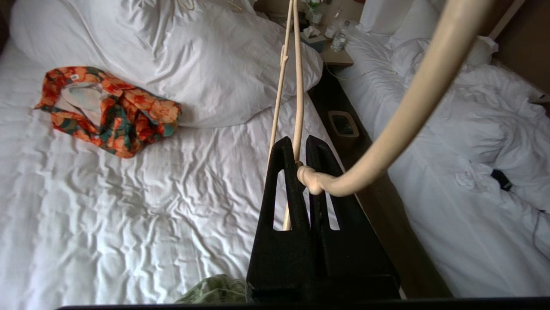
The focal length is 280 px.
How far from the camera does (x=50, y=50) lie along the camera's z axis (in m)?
0.936

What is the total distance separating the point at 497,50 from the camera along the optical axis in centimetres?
197.6

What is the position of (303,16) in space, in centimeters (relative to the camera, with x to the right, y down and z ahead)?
(19.4, -98.2, 187.9)

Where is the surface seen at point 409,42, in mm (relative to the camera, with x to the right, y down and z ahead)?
(809, -715, 1659)

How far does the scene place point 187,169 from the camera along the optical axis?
2.980ft

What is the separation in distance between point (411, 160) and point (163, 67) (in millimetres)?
1166

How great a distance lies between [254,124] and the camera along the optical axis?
3.605 feet

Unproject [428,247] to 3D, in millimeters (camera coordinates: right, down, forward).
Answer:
(721, 405, 1301)

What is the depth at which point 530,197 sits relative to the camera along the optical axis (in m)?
1.200

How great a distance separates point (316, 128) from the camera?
1.176 m

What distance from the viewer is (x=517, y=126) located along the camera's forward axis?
121.5cm

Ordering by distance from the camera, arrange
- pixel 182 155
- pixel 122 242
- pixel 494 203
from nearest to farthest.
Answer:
pixel 122 242, pixel 182 155, pixel 494 203

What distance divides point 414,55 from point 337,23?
546 millimetres

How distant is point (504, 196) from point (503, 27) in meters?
1.606

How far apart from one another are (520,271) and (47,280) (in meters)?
1.490

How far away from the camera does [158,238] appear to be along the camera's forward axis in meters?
0.754

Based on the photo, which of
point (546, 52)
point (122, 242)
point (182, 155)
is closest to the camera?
point (122, 242)

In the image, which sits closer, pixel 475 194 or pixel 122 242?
pixel 122 242

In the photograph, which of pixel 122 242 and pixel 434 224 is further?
pixel 434 224

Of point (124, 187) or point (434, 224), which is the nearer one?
point (124, 187)

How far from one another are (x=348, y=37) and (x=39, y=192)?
72.42 inches

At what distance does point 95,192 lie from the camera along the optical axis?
0.788 meters

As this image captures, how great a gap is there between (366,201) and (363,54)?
939 mm
